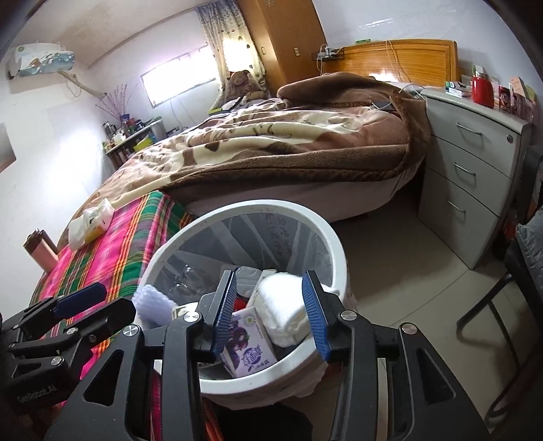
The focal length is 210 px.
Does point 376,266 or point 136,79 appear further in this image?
point 136,79

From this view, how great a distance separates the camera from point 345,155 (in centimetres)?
50.1

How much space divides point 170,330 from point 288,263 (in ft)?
0.866

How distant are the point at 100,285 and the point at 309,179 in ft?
1.585

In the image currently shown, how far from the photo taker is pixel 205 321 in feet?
0.249

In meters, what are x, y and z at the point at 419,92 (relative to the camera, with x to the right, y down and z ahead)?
(0.615, -0.535, 0.538)

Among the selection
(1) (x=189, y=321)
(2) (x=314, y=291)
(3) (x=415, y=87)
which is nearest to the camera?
(1) (x=189, y=321)

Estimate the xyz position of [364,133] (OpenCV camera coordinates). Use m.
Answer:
(0.310, -0.292, 0.561)

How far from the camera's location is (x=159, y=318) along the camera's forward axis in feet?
0.615

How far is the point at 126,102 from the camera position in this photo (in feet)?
6.277

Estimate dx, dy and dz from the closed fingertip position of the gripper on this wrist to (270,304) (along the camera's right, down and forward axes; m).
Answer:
(0.003, 0.031, 0.042)

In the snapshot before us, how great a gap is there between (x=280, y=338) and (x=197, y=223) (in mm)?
192

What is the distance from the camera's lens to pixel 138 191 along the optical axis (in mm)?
646

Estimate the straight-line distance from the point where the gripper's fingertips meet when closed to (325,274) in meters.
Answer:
0.113

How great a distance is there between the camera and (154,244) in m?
0.323

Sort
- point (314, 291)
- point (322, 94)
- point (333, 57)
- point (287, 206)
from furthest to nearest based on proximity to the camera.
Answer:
point (333, 57) > point (322, 94) > point (287, 206) > point (314, 291)

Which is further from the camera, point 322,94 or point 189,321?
point 322,94

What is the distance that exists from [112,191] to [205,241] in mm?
870

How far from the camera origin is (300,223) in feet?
0.823

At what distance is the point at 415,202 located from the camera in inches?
34.04

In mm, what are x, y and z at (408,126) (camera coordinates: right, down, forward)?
(431, -302, 474)

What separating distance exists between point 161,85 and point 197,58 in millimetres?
569

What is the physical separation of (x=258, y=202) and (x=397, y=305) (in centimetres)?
59.8

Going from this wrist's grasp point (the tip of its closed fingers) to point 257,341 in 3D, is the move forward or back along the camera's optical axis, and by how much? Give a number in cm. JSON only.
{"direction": "forward", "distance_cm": 6.2}

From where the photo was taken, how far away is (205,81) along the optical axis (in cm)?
208.1

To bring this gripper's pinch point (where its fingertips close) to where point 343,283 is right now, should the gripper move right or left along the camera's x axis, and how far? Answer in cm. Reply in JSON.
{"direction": "right", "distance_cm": 6.1}

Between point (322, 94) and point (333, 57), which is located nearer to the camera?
point (322, 94)
